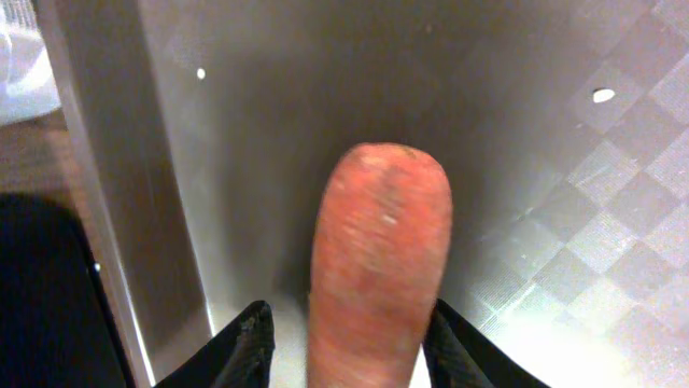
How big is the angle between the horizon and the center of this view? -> 77°.
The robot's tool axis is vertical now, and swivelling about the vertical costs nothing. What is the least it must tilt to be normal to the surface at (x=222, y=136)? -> 0°.
